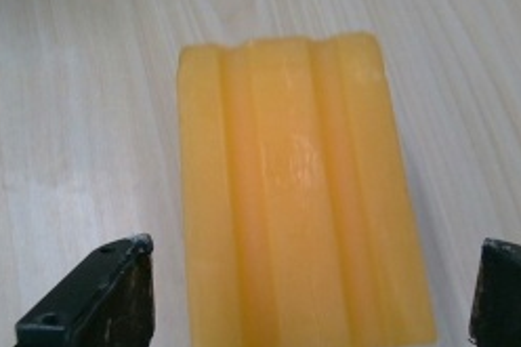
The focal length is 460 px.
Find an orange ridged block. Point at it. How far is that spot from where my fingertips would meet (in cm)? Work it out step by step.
Where the fingertips would meet: pixel (304, 255), depth ≈ 11.2 cm
Orange ridged block: pixel (309, 295), depth ≈ 13.3 cm
Ahead = object depth − fingertip depth = 13.3 − 11.2 = 2.1 cm
Right of the fingertips ≈ 0.3 cm
Down from the fingertips ≈ 1.3 cm
Straight-line distance = √(ahead² + right² + down²) = √(2.1² + 0.3² + 1.3²) = 2.5 cm
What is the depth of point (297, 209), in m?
0.140
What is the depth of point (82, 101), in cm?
25.0
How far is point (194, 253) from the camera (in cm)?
13.6
